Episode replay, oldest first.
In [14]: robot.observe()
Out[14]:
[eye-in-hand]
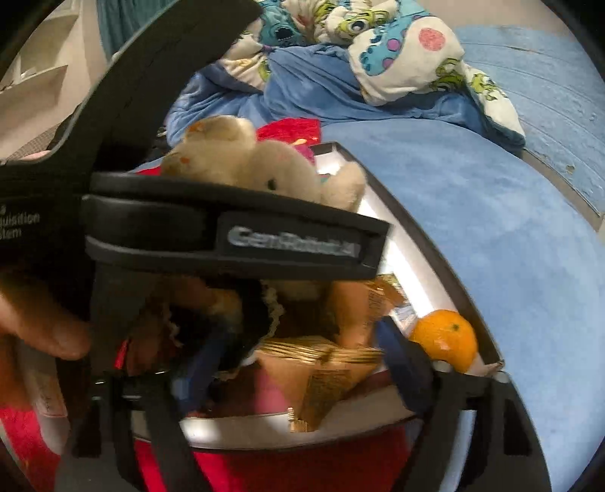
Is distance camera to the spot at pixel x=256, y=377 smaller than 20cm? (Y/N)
Y

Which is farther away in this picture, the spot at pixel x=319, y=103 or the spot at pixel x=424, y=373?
the spot at pixel x=319, y=103

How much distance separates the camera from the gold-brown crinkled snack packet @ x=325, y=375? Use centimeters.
approximately 8.9cm

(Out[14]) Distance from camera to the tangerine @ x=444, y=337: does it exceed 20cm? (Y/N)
N

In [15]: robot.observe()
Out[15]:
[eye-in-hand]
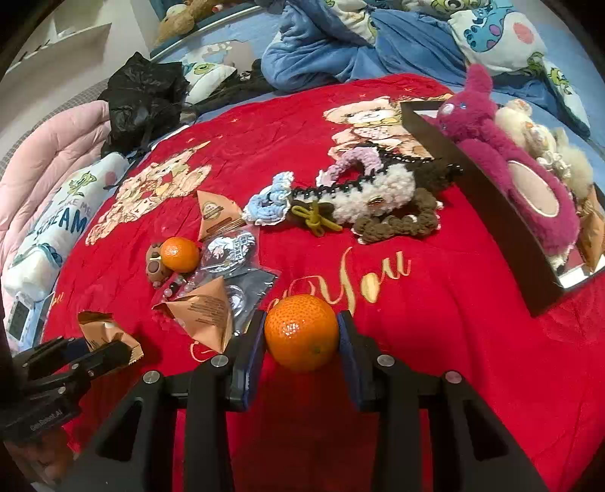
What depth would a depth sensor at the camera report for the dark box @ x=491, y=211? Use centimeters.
approximately 13.8cm

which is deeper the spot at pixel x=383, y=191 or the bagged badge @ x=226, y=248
the bagged badge @ x=226, y=248

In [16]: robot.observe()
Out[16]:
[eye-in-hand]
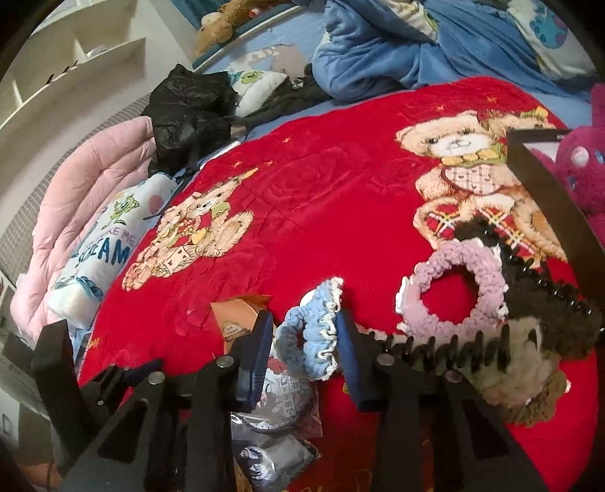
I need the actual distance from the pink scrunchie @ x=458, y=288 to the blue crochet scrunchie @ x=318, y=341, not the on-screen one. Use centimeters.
approximately 9.2cm

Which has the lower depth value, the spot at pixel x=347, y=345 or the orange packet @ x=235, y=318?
the spot at pixel x=347, y=345

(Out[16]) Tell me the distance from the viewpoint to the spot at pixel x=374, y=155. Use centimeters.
approximately 27.3cm

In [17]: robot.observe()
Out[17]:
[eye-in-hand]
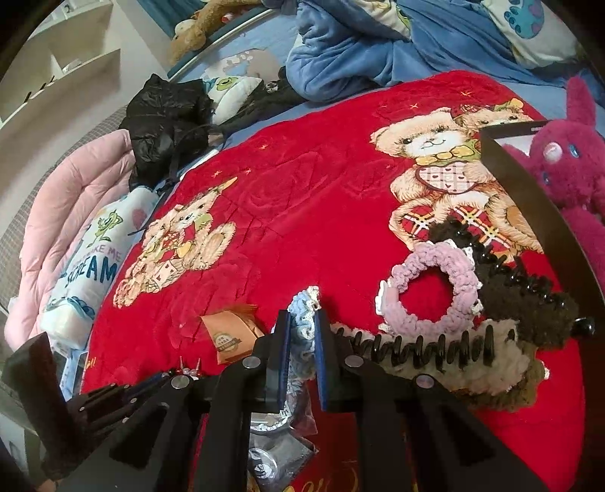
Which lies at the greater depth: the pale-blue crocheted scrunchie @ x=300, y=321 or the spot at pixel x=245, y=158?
the spot at pixel x=245, y=158

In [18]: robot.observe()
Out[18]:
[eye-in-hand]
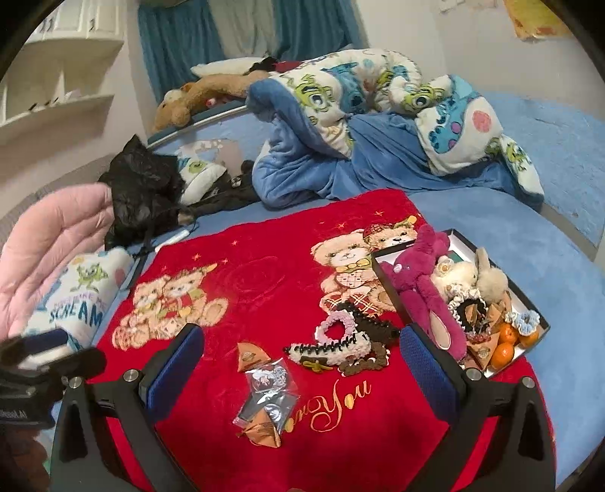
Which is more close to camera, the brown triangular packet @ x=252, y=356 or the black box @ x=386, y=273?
the brown triangular packet

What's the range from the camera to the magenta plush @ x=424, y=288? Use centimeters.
approximately 30.1cm

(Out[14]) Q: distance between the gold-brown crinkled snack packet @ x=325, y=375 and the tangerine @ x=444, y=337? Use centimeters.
approximately 5.5cm

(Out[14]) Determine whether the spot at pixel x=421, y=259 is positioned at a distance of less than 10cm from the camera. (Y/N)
N

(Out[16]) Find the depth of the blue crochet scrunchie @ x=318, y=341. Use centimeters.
approximately 11.4cm

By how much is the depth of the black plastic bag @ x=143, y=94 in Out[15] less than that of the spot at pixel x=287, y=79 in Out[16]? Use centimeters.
23.8cm

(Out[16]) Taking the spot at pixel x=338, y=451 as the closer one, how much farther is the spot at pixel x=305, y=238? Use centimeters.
approximately 13.4cm

